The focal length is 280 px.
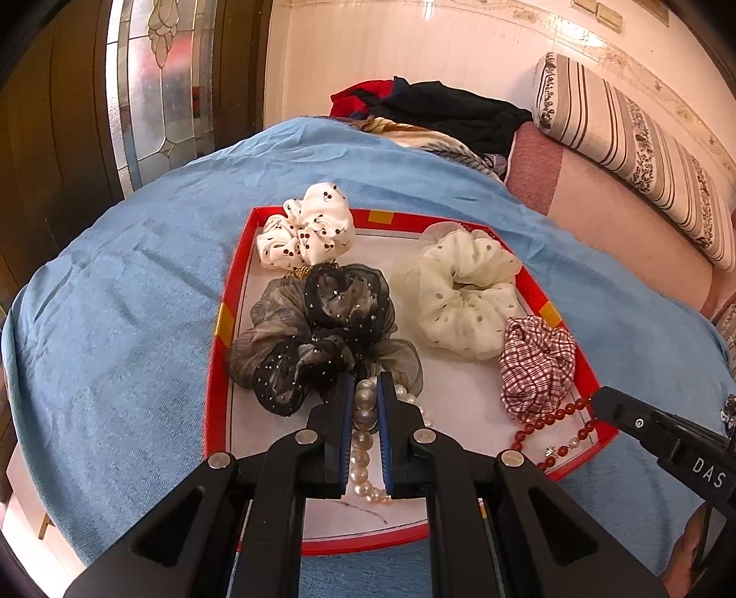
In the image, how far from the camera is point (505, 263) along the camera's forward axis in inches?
9.00

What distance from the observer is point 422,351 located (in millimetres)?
192

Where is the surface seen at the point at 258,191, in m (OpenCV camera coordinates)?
(-0.145, -0.143, 0.338)

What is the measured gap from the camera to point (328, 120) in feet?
1.718

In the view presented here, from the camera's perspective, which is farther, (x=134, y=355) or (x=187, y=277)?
(x=187, y=277)

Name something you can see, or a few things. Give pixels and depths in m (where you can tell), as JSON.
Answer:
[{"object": "white cherry-print scrunchie", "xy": [306, 230], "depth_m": 0.201}, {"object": "pearl bracelet", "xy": [363, 414]}, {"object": "cream dotted scrunchie", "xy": [460, 294], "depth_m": 0.206}, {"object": "red-rimmed tray", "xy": [216, 363], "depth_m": 0.136}, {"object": "red checked scrunchie", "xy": [536, 363], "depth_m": 0.159}]

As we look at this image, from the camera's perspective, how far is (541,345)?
0.175 metres

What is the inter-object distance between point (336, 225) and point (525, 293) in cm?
19.6

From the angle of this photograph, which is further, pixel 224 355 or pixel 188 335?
pixel 188 335

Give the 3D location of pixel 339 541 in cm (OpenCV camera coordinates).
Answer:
(-1.3, 11.1, 9.5)

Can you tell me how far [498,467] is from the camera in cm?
6.2

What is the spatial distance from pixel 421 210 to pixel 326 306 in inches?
10.50

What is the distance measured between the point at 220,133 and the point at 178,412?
96.6 cm

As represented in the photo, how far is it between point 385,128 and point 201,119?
59.8 centimetres

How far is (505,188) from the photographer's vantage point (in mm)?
517

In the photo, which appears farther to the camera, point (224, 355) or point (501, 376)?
point (501, 376)

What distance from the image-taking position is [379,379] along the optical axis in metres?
0.110

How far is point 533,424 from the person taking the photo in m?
0.154
